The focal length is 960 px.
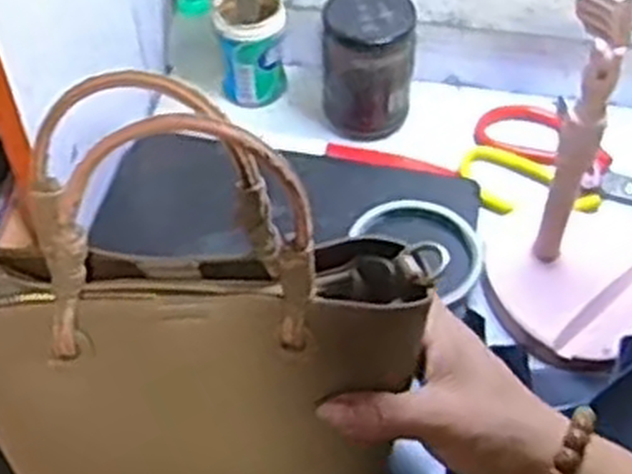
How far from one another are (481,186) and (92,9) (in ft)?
0.958

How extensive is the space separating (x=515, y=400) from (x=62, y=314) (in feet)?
0.652

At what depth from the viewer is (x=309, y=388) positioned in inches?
16.84

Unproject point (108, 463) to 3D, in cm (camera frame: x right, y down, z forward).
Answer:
(-9.5, 10.3, 44.4)

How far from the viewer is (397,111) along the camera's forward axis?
70.6 cm

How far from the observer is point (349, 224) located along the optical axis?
632 mm

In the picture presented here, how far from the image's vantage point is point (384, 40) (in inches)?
26.16

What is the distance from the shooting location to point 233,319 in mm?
413

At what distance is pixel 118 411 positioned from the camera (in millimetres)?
428

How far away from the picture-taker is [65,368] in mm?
423

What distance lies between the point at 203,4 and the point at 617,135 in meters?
0.345

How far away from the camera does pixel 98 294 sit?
16.53 inches

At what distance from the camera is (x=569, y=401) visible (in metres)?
0.579

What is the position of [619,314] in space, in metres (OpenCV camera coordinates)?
(0.188, 0.048, 0.597)

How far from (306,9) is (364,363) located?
1.327 ft

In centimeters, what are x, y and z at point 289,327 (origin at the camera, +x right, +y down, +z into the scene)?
(-1.1, 3.8, 41.0)

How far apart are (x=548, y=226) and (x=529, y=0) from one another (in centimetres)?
19.4

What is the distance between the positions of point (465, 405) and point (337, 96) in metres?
0.342

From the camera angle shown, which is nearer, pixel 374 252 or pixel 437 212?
pixel 374 252
